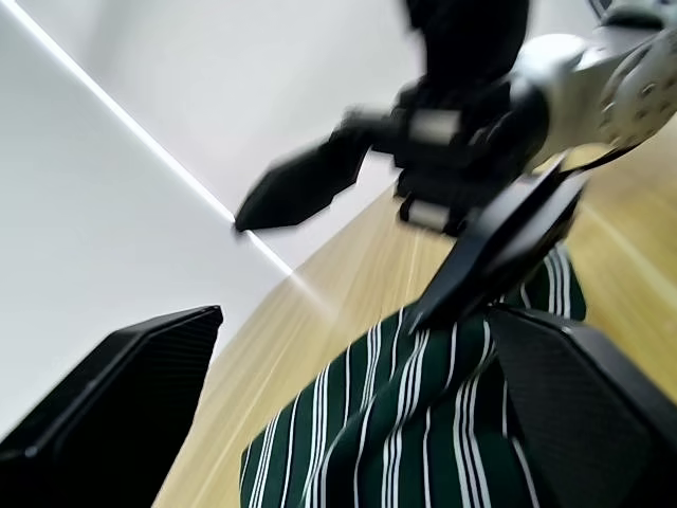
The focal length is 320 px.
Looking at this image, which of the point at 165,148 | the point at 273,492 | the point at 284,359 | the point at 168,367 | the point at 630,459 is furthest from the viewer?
the point at 165,148

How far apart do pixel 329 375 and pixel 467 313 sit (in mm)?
236

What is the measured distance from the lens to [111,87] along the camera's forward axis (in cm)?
85.4

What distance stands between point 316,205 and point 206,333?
0.099 m

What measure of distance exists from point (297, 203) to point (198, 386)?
103mm

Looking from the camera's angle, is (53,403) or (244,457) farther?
(244,457)

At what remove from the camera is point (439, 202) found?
0.164 metres

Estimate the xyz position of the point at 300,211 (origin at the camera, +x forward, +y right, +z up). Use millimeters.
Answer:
(164, -22, 33)

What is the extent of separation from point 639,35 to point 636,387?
17.8 centimetres

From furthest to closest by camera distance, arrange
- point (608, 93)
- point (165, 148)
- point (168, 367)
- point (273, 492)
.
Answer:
point (165, 148) > point (273, 492) > point (608, 93) > point (168, 367)

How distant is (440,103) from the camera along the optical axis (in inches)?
5.74

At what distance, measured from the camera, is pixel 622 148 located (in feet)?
0.583

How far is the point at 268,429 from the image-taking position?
334mm

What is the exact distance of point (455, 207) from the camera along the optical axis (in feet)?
0.526

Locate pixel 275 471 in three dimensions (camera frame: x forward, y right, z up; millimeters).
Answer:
(275, -58, -168)

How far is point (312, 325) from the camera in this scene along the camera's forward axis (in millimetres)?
517

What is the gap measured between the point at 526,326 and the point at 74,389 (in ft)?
0.305

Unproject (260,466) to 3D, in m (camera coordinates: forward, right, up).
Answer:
(0.295, -0.076, -0.176)

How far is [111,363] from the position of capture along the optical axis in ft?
0.194

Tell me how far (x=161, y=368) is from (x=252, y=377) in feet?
1.616

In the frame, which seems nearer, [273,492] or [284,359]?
[273,492]

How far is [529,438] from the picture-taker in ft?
0.251

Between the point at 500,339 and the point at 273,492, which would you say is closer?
the point at 500,339
